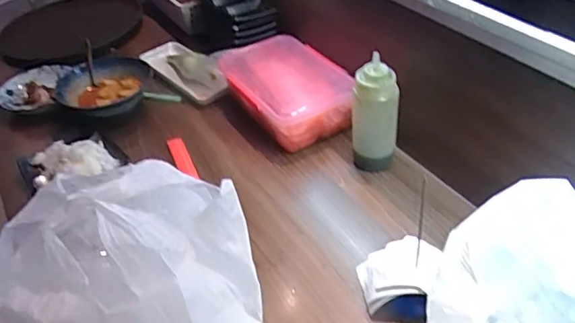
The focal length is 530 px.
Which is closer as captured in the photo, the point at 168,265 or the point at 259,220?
the point at 168,265

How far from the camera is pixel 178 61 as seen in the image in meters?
1.126

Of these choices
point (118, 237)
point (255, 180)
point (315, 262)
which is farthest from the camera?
point (255, 180)

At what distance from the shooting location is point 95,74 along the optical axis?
1.030m

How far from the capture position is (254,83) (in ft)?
3.145

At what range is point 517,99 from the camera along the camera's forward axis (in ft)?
2.527

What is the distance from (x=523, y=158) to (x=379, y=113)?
217mm

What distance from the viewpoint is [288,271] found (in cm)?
69.4

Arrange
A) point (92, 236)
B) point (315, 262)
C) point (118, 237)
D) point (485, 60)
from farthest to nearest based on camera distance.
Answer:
point (485, 60) > point (315, 262) > point (92, 236) > point (118, 237)

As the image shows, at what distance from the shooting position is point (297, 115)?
858mm

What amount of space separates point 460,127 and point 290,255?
33.7cm

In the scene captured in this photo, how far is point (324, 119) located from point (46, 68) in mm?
609

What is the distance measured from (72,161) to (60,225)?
12.90 inches

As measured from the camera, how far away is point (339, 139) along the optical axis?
90.8 cm

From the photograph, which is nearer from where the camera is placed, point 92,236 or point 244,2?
point 92,236

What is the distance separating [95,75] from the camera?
1.025m

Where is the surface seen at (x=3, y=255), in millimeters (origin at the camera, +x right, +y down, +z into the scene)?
(-326, 108, 611)

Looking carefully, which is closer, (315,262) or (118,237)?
(118,237)

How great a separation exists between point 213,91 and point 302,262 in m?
0.471

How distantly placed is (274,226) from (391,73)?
278 mm

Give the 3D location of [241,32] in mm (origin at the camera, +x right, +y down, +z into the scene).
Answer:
(-92, -258, 1063)

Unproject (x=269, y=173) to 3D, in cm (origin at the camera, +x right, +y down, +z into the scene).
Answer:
(-2.9, 1.9, 87.4)

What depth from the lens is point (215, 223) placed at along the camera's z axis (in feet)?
1.807
